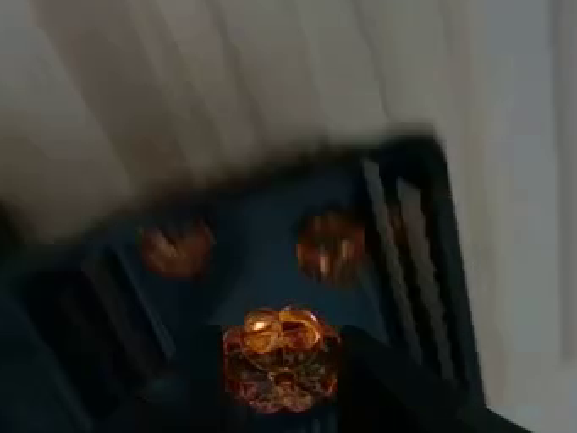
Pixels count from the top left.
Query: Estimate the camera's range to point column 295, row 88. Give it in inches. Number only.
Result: 6.7
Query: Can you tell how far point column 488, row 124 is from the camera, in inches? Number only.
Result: 7.1
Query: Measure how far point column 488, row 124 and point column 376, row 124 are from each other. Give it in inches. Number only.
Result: 1.4
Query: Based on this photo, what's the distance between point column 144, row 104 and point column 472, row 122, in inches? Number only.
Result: 4.0
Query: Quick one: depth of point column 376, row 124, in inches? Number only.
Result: 6.9
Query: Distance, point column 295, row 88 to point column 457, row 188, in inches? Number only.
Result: 2.5
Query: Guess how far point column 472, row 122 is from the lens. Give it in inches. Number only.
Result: 7.1
